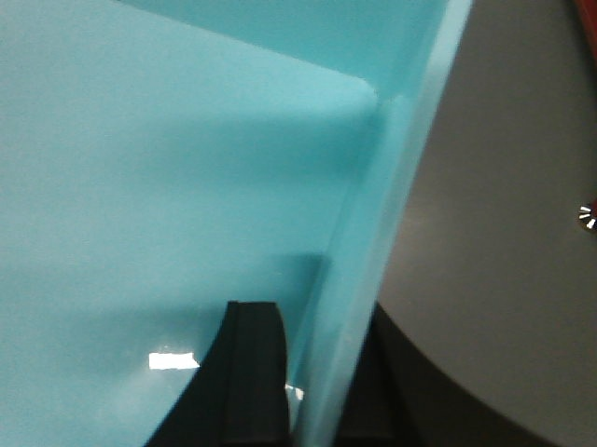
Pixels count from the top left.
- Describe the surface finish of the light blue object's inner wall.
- smooth and plain
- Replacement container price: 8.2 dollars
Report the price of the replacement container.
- 8.2 dollars
- Quick one: depth of the light blue bin at pixel column 140, row 186 in centimeters?
- 16.3 cm or so.
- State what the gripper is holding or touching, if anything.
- The dark gripper fingers at the bottom edge straddle the rim of the light blue container, but it isn't clear whether they are touching it.
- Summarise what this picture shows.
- A close-up view from above shows a light blue container with a rounded rim, dark gripper fingers at the bottom edge, a grey-brown surface beside it and a bit of red at the right edge.
- Length of the straight line joining the point at column 422, row 34 and the light blue bin at pixel column 140, row 186 in centimeters?
- The distance is about 10.5 cm.
